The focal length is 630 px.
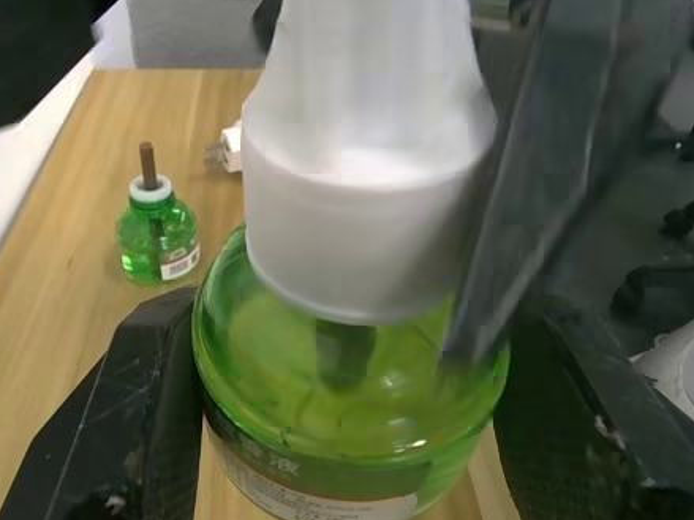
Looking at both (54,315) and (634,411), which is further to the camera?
(54,315)

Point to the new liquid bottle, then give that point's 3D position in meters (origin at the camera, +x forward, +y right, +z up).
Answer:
(345,391), at (0.069, 0.000, -0.014)

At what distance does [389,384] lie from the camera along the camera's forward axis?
69 millimetres

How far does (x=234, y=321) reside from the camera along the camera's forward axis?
0.238 ft

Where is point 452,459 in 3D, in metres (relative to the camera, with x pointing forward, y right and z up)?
(0.075, 0.012, -0.024)

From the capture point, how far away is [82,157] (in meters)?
0.431

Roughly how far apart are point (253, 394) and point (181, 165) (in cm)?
39.5

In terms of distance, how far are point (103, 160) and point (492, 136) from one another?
16.38 inches

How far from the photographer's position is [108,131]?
0.462 m

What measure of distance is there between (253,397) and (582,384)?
0.116 feet

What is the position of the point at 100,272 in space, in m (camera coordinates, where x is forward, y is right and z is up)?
(0.347, -0.141, -0.008)

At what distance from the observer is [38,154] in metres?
0.411

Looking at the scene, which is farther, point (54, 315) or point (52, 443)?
point (54, 315)

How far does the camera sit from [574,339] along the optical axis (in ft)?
0.238

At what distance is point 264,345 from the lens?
0.070 meters

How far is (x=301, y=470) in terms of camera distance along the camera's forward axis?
0.233ft

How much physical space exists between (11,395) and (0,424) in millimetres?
15

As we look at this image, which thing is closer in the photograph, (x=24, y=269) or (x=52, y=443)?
(x=52, y=443)

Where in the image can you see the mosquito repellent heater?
(230, 152)

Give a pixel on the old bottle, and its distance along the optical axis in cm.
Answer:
[158,229], 31.6 cm
